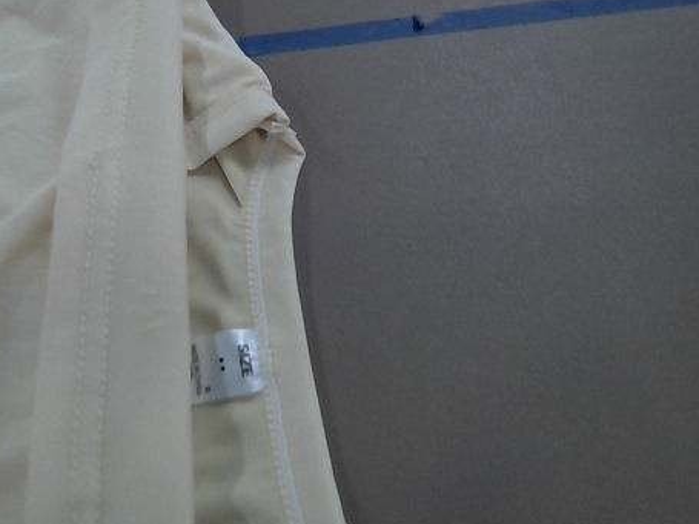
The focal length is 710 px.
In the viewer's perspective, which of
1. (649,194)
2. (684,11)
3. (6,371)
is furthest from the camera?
(684,11)

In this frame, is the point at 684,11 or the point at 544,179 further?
the point at 684,11

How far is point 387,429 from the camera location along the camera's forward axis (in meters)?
0.209

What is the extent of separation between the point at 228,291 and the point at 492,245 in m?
0.087

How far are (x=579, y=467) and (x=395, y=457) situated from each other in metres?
0.051

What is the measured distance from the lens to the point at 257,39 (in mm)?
274

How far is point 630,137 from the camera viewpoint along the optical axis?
0.249 m

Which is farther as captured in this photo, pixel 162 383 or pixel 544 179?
pixel 544 179

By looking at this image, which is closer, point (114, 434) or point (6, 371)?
point (114, 434)

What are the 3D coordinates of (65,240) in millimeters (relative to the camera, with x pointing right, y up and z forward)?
(-86, 7, 211)

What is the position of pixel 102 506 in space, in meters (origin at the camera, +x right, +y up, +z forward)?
(-0.058, -0.058, 0.165)

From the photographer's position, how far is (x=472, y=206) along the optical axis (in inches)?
9.44

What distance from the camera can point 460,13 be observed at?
0.903 feet

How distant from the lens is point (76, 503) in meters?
0.166

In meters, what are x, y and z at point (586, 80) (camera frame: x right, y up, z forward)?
(0.084, 0.065, 0.259)

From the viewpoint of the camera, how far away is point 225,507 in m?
0.198

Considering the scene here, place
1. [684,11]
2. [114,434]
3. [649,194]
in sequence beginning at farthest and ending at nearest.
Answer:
[684,11] > [649,194] > [114,434]

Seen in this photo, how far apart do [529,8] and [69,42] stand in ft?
0.581

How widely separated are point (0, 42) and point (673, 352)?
10.43 inches

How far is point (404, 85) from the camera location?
0.859ft

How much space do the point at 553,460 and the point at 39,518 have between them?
13.7 centimetres

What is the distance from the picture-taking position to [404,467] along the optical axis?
0.669 feet

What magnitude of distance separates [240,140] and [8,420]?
11.9 centimetres
